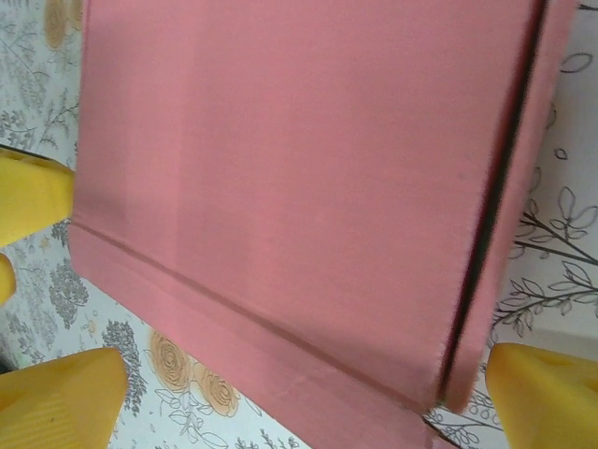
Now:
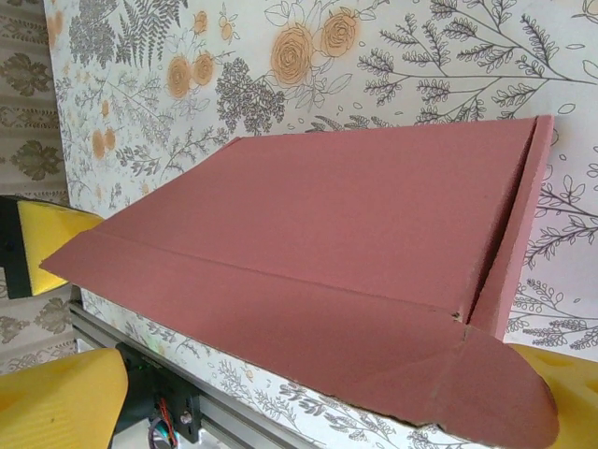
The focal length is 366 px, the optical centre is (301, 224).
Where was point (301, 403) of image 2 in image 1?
out of view
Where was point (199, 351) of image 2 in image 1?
hidden
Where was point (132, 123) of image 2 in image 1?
[10, 80]
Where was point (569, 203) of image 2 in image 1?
[566, 240]
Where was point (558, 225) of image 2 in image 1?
[542, 279]
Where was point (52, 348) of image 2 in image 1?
out of view
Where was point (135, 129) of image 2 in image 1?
[13, 88]
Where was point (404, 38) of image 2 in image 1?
out of view
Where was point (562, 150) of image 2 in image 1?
[562, 141]
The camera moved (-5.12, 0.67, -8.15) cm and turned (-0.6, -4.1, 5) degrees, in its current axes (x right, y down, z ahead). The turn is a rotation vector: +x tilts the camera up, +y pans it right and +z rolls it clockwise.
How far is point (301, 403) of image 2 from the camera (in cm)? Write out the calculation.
Match in image 1: out of view, so can't triangulate
Depth by eye ≈ 30.6 cm
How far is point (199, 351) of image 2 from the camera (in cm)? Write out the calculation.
Match in image 1: hidden, so can't triangulate
Depth by eye ≈ 39.9 cm
